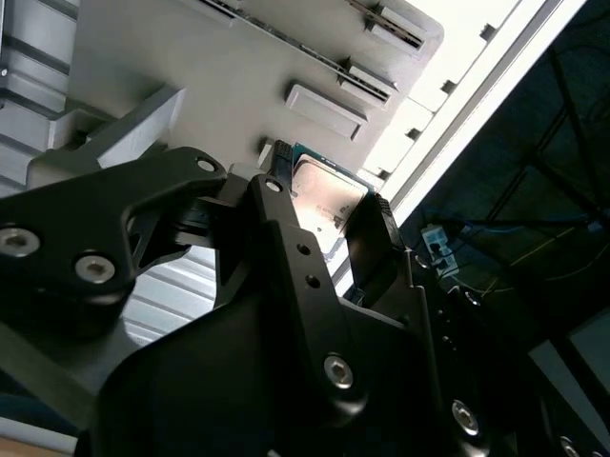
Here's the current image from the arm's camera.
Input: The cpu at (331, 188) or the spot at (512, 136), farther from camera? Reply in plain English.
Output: Ranking the cpu at (331, 188) and the spot at (512, 136) by depth, the farther comes out as the spot at (512, 136).
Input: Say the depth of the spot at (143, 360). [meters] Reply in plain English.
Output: The spot at (143, 360) appears at a camera distance of 0.059m.
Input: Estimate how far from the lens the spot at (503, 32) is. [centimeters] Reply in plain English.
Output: The spot at (503, 32) appears at a camera distance of 24.6cm.
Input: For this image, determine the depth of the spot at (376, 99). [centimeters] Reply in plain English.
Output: The distance between the lens and the spot at (376, 99) is 24.3cm.
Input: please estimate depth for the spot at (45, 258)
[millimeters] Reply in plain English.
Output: The camera is separated from the spot at (45, 258) by 61mm.
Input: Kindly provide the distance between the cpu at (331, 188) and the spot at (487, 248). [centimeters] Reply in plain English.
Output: Between the cpu at (331, 188) and the spot at (487, 248), the distance is 135.3cm.
